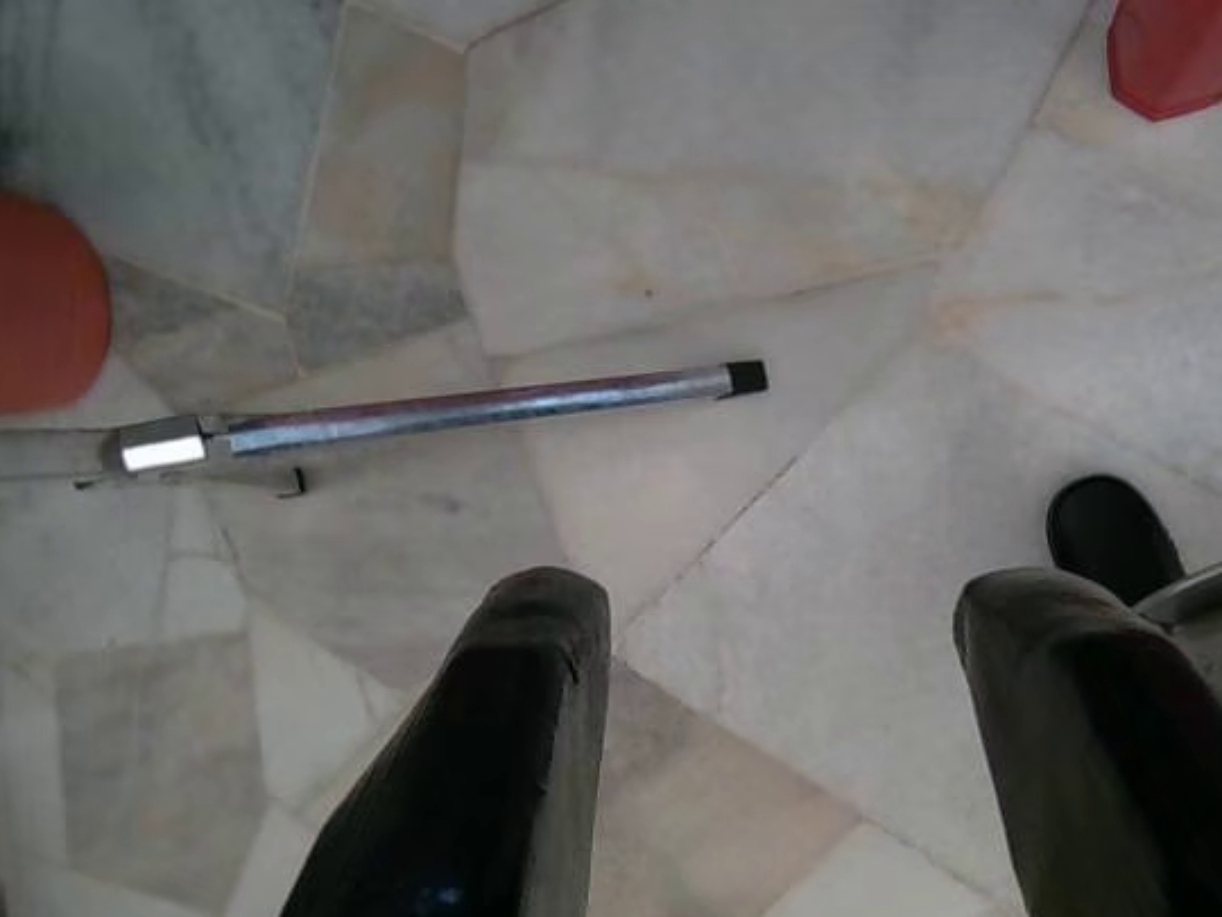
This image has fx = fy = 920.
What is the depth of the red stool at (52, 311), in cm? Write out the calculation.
Actual size ≈ 16.8 cm
Opposite edges: (52, 211), (52, 406)
Size in the image = 406 - 211 = 195 px
Distance from the camera = focal length × actual size / size in the image = 920 × 16.8 / 195 = 79.3 cm
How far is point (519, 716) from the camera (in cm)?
6.7
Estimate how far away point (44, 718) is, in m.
0.904
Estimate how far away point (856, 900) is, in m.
0.677
